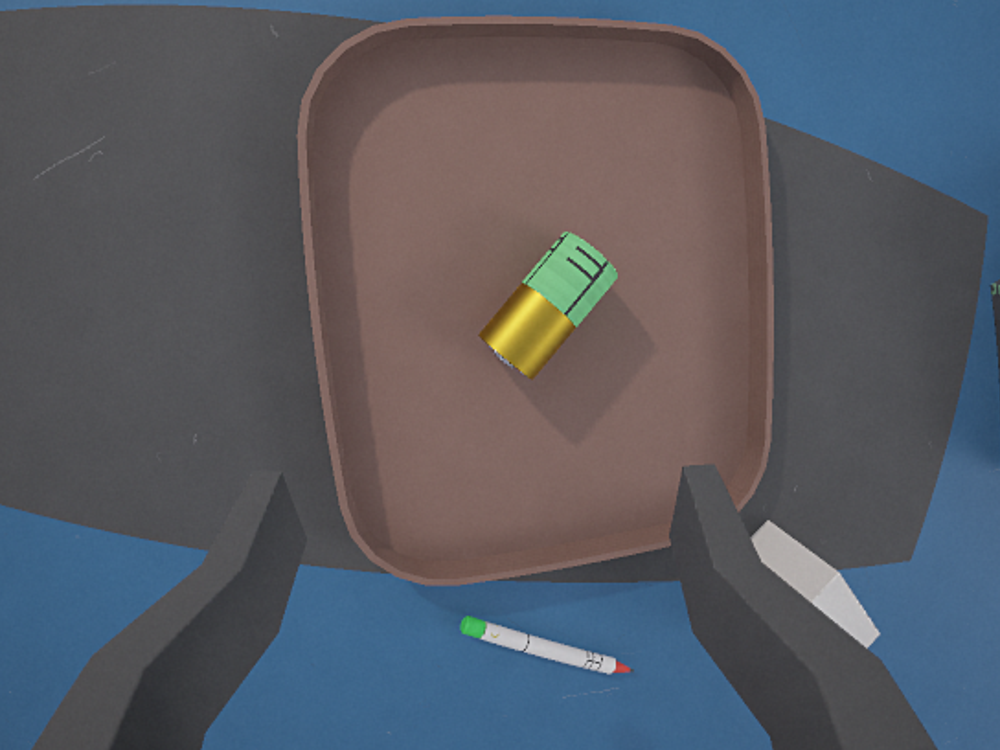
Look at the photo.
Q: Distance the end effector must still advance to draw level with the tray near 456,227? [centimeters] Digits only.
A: 12.9
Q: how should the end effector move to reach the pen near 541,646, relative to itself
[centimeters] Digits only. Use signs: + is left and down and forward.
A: -1.5, 16.1, 6.3
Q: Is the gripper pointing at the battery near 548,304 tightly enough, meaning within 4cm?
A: yep
